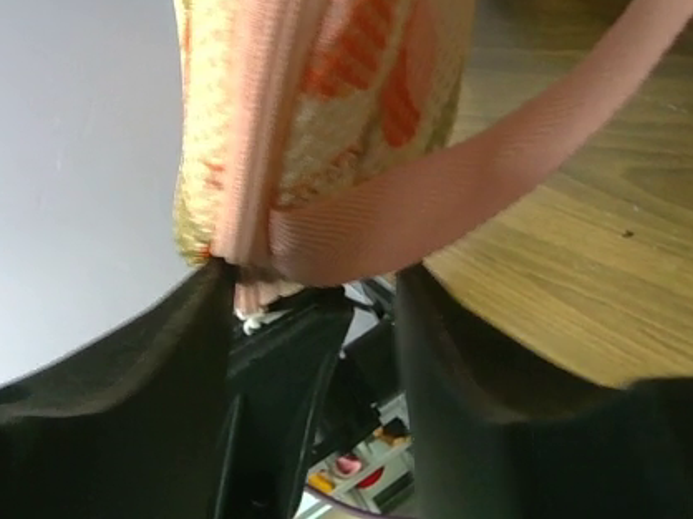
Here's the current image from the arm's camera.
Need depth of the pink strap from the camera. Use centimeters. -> 13.4 cm.
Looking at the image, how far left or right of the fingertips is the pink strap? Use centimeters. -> Right 0.3 cm.
